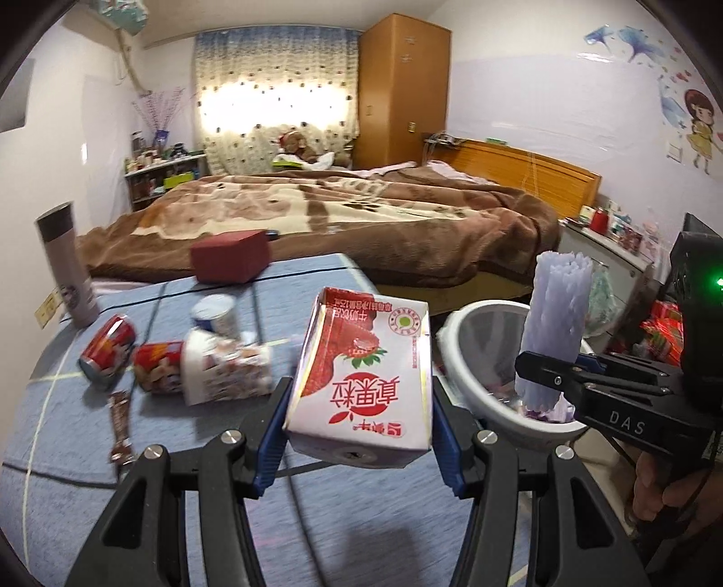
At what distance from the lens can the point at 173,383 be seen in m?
0.205

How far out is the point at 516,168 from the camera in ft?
4.249

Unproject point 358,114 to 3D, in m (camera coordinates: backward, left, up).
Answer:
(-2.162, -0.003, 1.870)

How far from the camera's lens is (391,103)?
1651 mm

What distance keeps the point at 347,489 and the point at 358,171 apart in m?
2.011

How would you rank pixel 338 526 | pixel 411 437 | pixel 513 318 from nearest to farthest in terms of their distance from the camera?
pixel 411 437, pixel 338 526, pixel 513 318

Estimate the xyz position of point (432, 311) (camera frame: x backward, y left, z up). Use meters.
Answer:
(-0.807, -0.222, 0.002)

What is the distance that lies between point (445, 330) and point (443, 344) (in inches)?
1.04

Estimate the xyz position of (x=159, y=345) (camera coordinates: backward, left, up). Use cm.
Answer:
(-21.6, 19.0, -3.2)

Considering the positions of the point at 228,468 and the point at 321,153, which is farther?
the point at 321,153

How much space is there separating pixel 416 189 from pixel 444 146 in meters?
1.030

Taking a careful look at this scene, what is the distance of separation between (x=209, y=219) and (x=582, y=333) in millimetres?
952

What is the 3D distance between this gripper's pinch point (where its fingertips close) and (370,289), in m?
0.283

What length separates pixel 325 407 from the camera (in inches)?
3.45

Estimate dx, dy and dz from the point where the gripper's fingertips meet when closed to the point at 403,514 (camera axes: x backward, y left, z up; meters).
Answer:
(-0.027, -0.033, -0.110)

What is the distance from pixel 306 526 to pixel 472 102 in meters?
2.381

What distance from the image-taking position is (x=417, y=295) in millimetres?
761

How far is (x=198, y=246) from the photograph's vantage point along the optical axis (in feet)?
1.196

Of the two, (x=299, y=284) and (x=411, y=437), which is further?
(x=299, y=284)

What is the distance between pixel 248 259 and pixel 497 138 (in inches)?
74.53

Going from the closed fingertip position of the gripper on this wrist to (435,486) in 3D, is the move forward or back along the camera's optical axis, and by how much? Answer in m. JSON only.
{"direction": "forward", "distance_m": 0.046}

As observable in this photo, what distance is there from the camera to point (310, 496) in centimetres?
16.8

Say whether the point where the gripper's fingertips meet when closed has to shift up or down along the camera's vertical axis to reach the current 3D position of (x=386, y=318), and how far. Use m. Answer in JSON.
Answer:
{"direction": "up", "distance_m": 0.032}

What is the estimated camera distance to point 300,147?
218.2 centimetres

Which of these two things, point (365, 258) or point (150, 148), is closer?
point (365, 258)

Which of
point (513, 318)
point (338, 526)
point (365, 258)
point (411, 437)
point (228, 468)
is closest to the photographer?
point (228, 468)

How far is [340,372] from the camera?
0.099m
